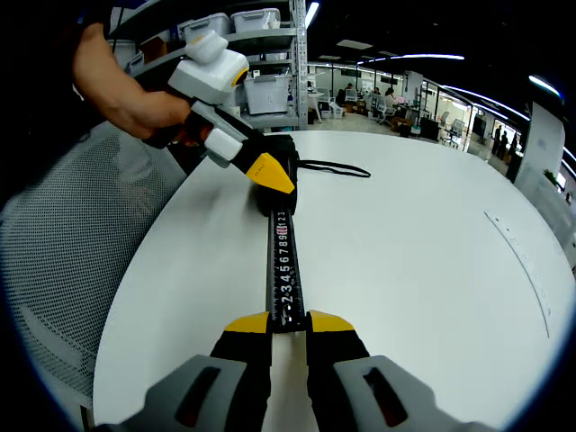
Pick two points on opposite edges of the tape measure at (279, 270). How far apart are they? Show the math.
Real span ≈ 2.4 cm
Edge pixels: (268, 272), (298, 268)
Apparent span = √((298 - 268)² + (272 - 268)²) = 30 px
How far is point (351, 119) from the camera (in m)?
4.30
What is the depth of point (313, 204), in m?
0.24
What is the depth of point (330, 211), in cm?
23.0
